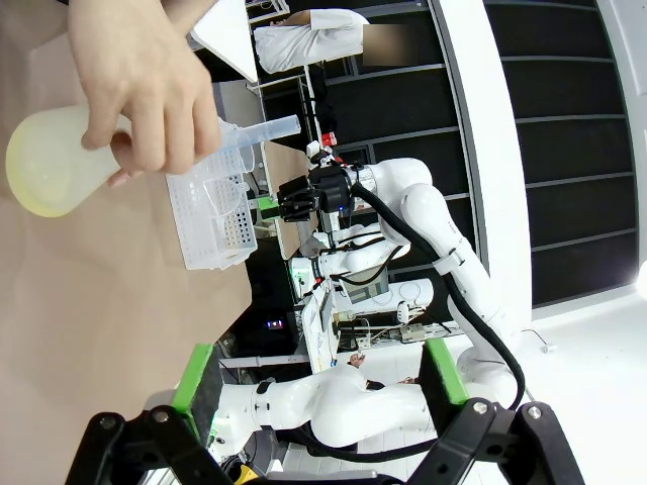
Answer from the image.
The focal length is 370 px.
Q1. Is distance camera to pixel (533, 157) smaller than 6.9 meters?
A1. Yes.

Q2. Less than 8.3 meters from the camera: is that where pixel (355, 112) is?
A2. Yes.

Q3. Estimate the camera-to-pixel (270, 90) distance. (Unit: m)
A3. About 4.69 meters.

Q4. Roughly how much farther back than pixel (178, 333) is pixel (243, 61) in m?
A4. About 0.59 meters.

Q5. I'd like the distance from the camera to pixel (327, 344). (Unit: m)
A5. About 2.31 meters.

